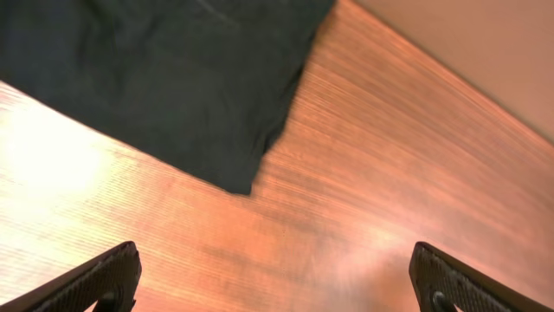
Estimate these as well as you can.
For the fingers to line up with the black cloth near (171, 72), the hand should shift 0.088 m left.
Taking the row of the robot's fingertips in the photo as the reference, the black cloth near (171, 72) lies above it.
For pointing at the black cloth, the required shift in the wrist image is up.
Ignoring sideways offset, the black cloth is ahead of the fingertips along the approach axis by 0.171 m.
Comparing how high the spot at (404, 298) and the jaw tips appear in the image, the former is lower.
